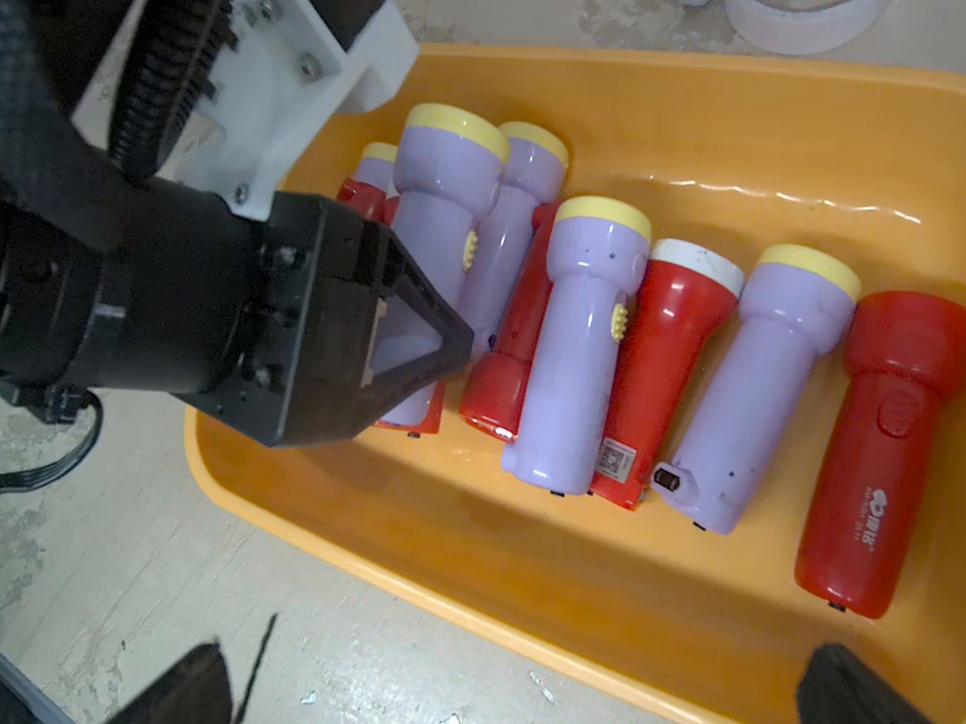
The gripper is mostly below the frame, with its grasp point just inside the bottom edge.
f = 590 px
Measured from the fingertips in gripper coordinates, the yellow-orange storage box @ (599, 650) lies 30 mm right, 109 mm down and 93 mm forward.
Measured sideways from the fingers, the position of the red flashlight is 144 mm right.
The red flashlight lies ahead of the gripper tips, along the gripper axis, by 131 mm.
